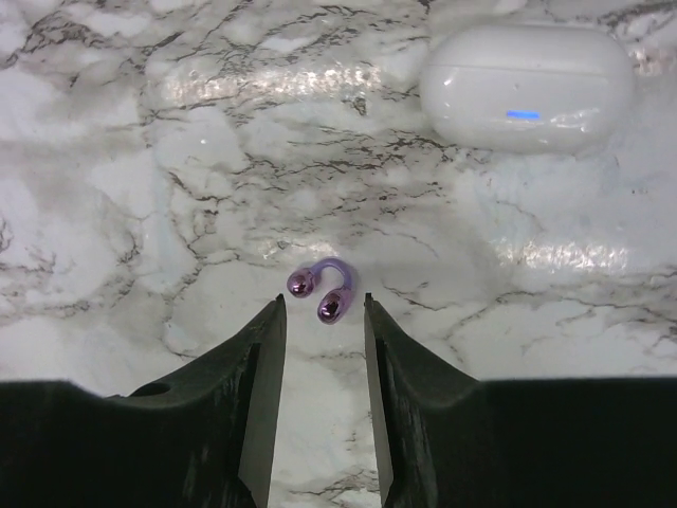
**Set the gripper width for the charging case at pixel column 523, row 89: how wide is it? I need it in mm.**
40mm wide.

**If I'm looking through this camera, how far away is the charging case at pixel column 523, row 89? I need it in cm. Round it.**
Around 13cm.

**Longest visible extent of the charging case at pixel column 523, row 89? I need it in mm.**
Around 67mm, longest side.

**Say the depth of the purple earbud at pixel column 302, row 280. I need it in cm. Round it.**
The purple earbud at pixel column 302, row 280 sits about 19cm away.

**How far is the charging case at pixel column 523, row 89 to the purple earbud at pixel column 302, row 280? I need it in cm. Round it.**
Looks like 11cm.

